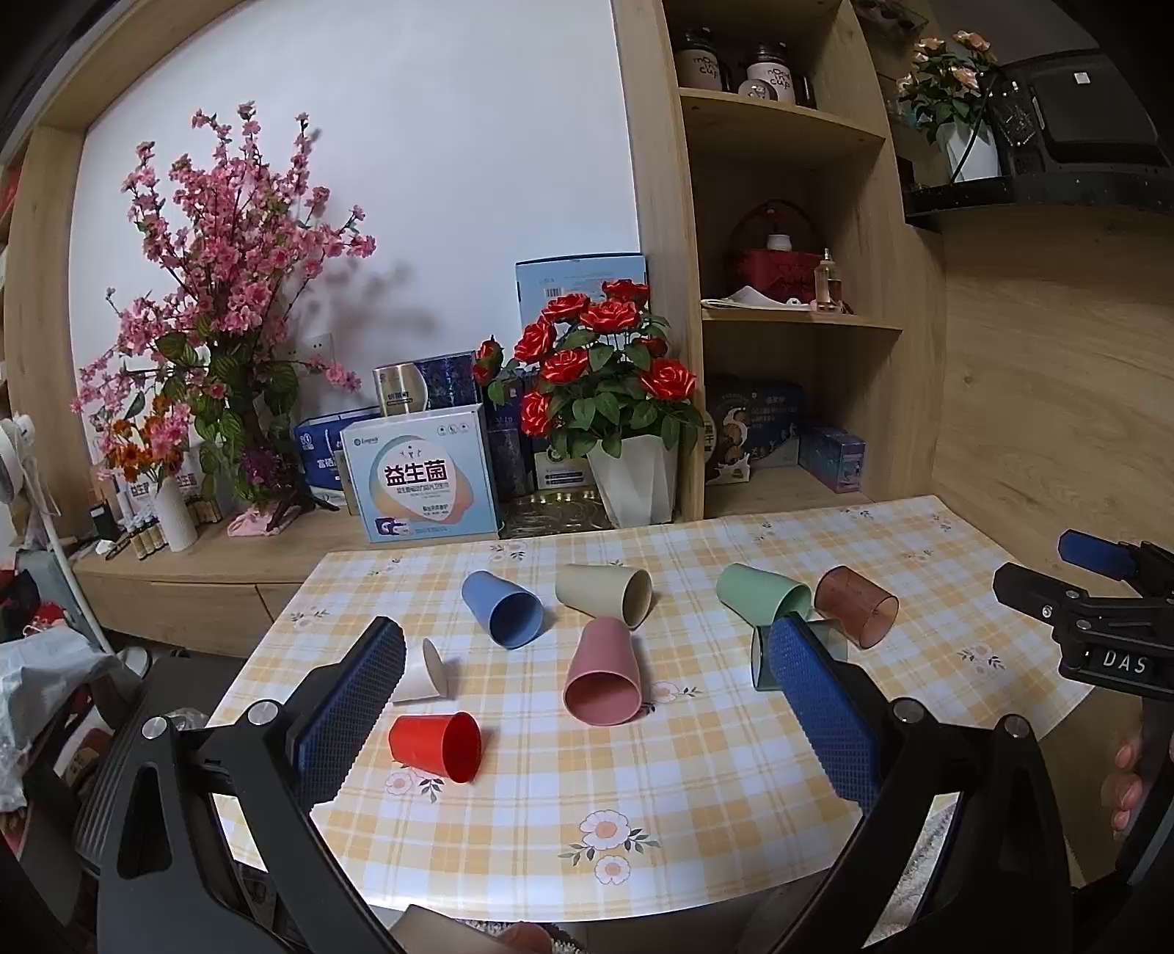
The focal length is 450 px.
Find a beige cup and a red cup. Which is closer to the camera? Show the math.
Beige cup: at (596, 591), depth ≈ 51.4 cm
Red cup: at (430, 743), depth ≈ 31.2 cm
Comparison: 31.2 < 51.4
Closer: red cup
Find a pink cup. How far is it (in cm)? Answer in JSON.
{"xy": [601, 693], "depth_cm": 41.2}
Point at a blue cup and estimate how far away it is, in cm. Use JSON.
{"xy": [519, 617], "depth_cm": 52.9}
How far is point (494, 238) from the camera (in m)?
0.892
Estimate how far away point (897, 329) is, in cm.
64.8
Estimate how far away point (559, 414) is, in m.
0.658
